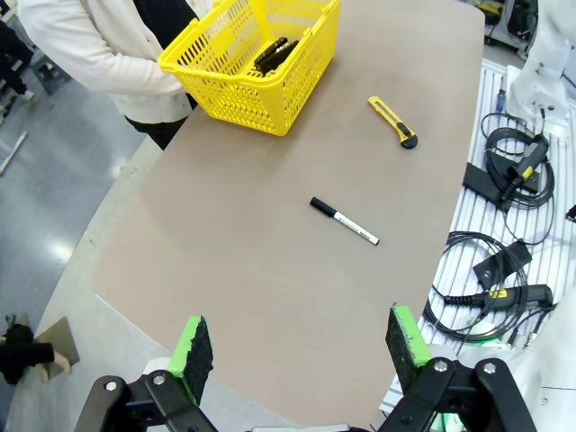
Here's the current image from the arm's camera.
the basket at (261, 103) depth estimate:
52cm
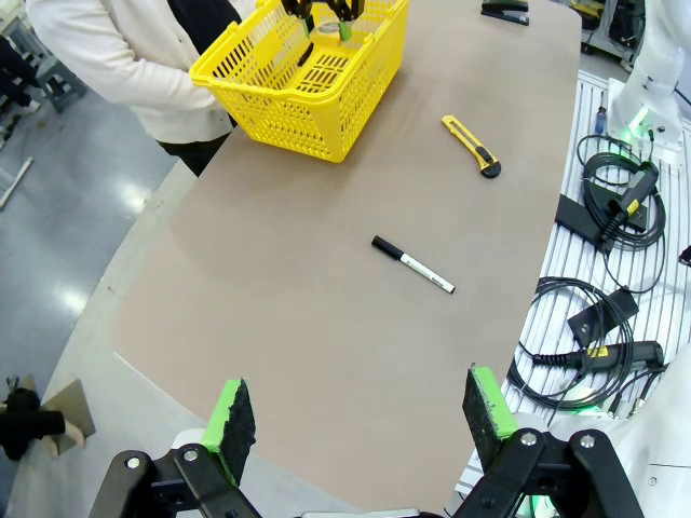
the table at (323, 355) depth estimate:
52cm
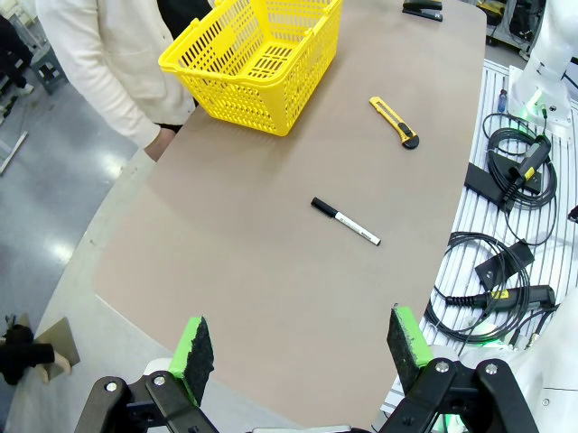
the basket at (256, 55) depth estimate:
74cm
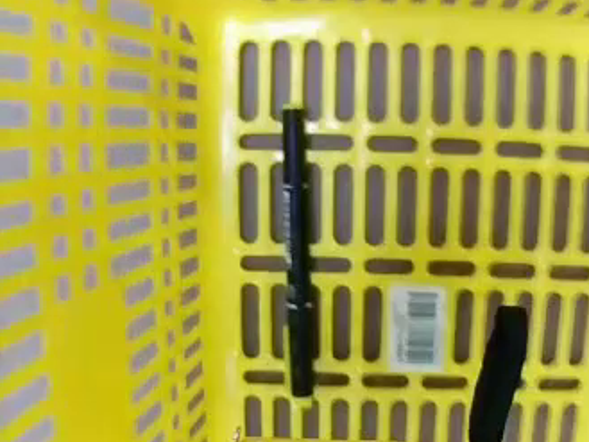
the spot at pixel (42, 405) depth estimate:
16cm
